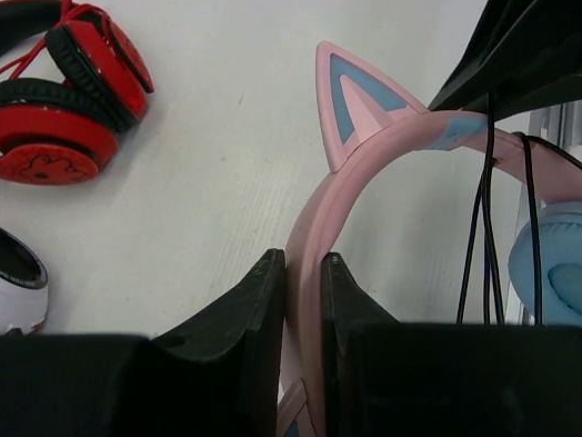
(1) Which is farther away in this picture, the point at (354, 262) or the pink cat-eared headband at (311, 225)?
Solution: The point at (354, 262).
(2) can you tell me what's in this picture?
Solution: black gripper fingers are holding the pink band of some cat-eared headphones over a white surface, with red and black headphones and part of a white and black object off to the left.
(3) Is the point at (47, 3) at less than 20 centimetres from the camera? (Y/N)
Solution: N.
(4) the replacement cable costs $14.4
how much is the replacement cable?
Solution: the replacement cable costs $14.4.
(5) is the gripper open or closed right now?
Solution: closed around something
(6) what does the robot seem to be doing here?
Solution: it seems to be handling a pair of headphones on or above a white surface.
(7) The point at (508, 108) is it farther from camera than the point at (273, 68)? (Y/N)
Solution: N.
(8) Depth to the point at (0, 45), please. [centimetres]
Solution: 39.4 centimetres.
